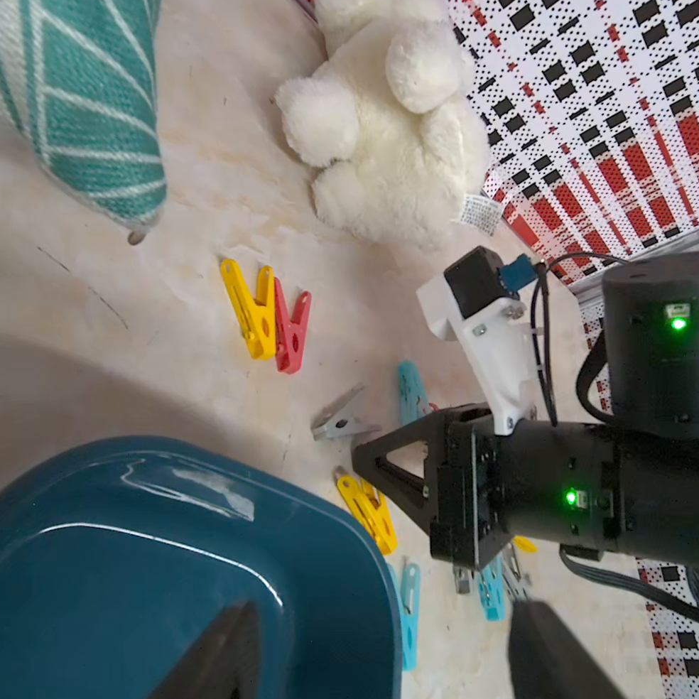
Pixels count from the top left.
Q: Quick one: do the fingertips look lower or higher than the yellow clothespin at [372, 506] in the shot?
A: lower
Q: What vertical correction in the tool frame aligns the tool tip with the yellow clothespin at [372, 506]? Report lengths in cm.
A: down by 13.0cm
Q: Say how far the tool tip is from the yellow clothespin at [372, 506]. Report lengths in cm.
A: 21.5cm
